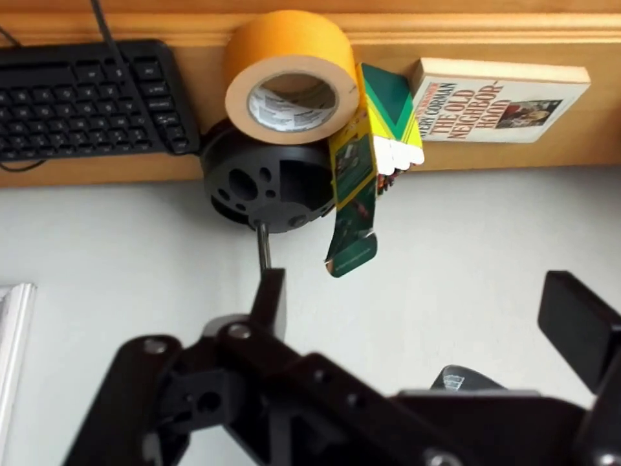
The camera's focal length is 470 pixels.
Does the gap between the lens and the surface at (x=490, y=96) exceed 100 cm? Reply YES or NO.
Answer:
NO
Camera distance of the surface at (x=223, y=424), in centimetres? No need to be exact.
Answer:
Measured from the camera, the surface at (x=223, y=424) is 12 cm away.
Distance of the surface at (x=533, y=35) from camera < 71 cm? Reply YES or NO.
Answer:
YES
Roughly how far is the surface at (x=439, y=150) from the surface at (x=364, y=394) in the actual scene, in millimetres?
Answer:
The surface at (x=364, y=394) lies at a distance from the surface at (x=439, y=150) of about 537 mm.
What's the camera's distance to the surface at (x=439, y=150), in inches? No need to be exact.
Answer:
The camera is separated from the surface at (x=439, y=150) by 23 in.
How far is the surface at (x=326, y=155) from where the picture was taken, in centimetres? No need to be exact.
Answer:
The z-distance from the camera to the surface at (x=326, y=155) is 49 cm.
